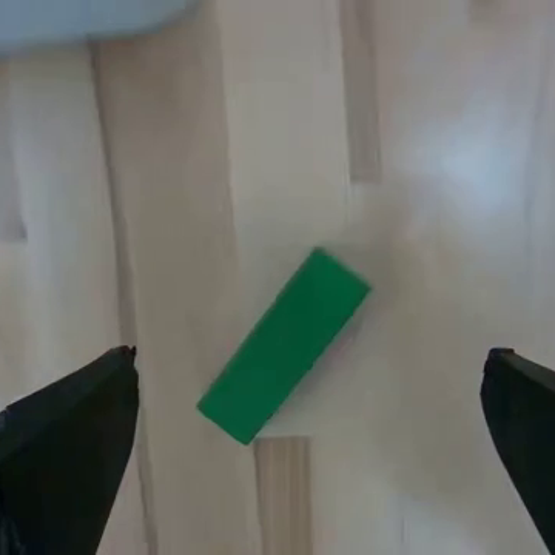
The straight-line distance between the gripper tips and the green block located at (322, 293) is 2.6 inches.
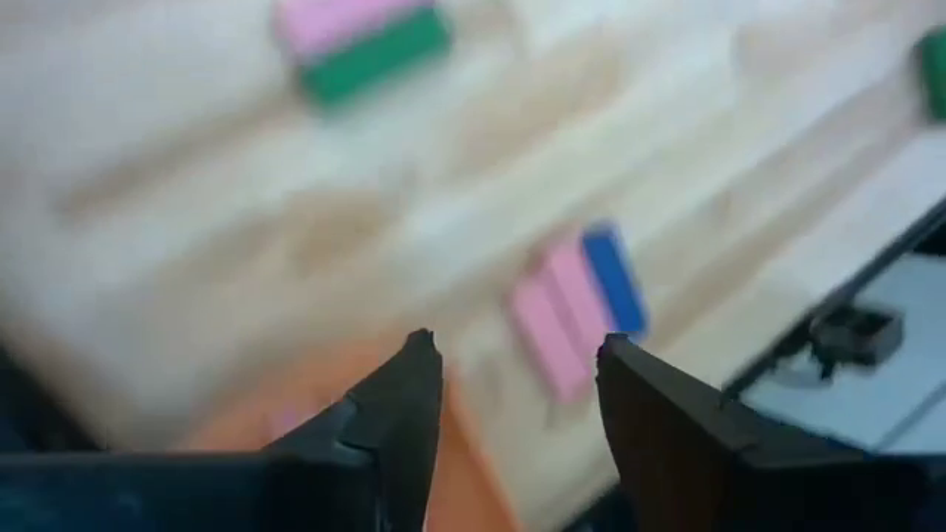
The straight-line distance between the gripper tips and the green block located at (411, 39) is 6.9 inches.
